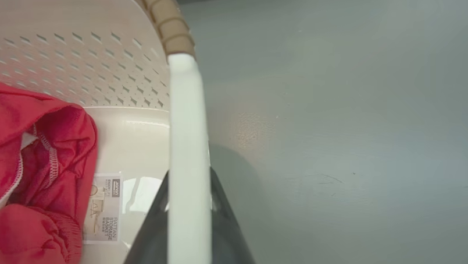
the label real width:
2.5 cm
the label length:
5.1 cm
